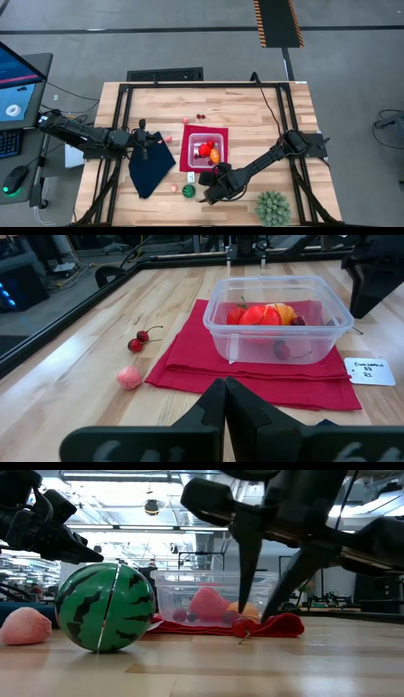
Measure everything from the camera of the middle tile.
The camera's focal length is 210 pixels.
distance, fingertips to the white label card located at (370, 371): 250 mm
